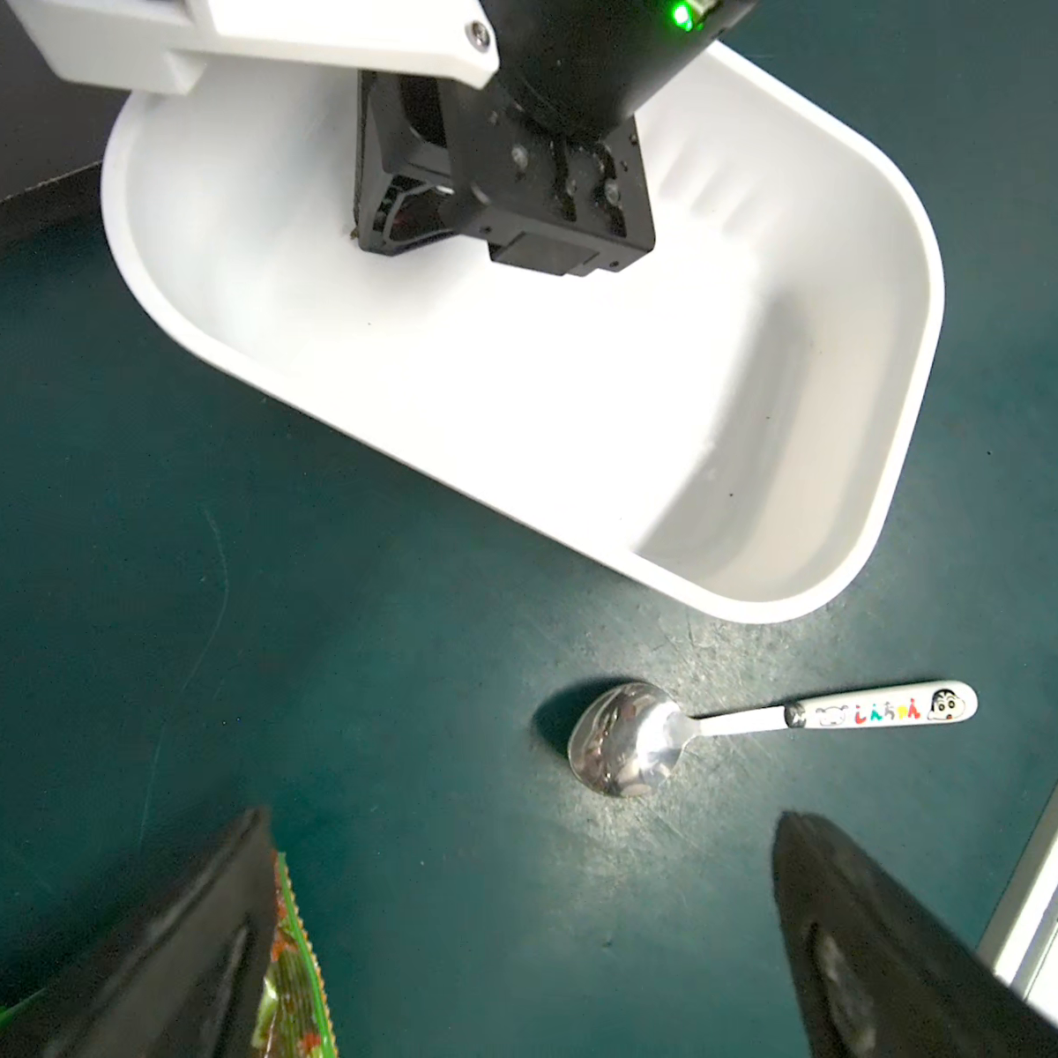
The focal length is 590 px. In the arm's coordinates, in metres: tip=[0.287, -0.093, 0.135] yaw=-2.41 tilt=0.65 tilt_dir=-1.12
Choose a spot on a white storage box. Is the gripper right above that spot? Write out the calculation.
White storage box: pixel (674, 409)
Where the gripper would land: (464, 716)
Offset right in the picture ≈ 0.083 m
Offset up in the picture ≈ 0.111 m
Picture right, in the arm's axes = (cos(yaw), sin(yaw)) = (cos(-2.41), sin(-2.41)) = (-0.744, -0.668)
Picture up, in the arm's axes = (-sin(yaw), cos(yaw)) = (0.668, -0.744)
Move = offset right × picture right + offset up × picture up = 0.083 × (-0.744, -0.668) + 0.111 × (0.668, -0.744) = (0.012, -0.138) m
New position = tip + move = (0.287, -0.093) + (0.012, -0.138) = (0.299, -0.231) m
Distance to move = √(0.012² + (-0.138)²) = 0.139 m
Lined up (within 0.02 m)? 0.139 ≥ 0.02, so no
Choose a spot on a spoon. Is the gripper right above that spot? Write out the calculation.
Spoon: pixel (632, 733)
Where the gripper would land: (464, 716)
Offset right in the picture ≈ 0.055 m
Offset up in the picture ≈ -0.003 m
Picture right, in the arm's axes = (cos(yaw), sin(yaw)) = (cos(-2.41), sin(-2.41)) = (-0.744, -0.668)
Picture up, in the arm's axes = (-sin(yaw), cos(yaw)) = (0.668, -0.744)
Move = offset right × picture right + offset up × picture up = 0.055 × (-0.744, -0.668) + (-0.003) × (0.668, -0.744) = (-0.043, -0.035) m
New position = tip + move = (0.287, -0.093) + (-0.043, -0.035) = (0.244, -0.128) m
Distance to move = √((-0.043)² + (-0.035)²) = 0.055 m
Lined up (within 0.02 m)? 0.055 ≥ 0.02, so no
